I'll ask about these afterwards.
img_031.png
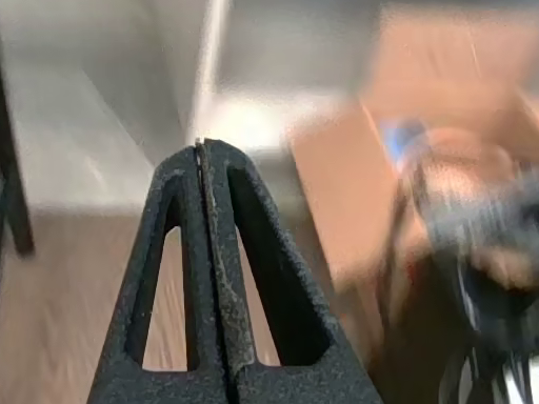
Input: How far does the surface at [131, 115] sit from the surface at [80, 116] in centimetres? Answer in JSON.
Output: {"estimate_cm": 9}
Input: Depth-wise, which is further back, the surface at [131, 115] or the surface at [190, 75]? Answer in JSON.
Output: {"estimate": "surface at [131, 115]"}
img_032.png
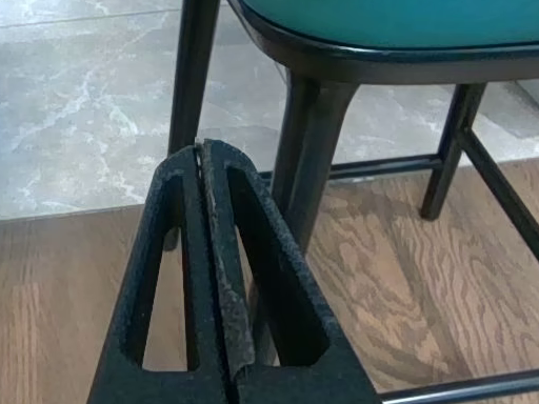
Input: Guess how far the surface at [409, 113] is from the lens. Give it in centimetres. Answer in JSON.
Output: {"estimate_cm": 126}
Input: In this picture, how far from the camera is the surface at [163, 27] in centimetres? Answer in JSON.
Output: {"estimate_cm": 142}
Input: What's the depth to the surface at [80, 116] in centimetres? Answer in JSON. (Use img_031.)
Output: {"estimate_cm": 122}
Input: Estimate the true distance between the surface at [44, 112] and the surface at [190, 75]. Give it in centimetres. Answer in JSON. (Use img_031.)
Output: {"estimate_cm": 35}
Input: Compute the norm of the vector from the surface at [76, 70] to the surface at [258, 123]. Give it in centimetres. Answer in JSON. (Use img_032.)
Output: {"estimate_cm": 38}
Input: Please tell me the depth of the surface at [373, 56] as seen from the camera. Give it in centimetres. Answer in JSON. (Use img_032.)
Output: {"estimate_cm": 38}
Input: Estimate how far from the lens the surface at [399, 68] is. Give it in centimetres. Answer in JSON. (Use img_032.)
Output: {"estimate_cm": 39}
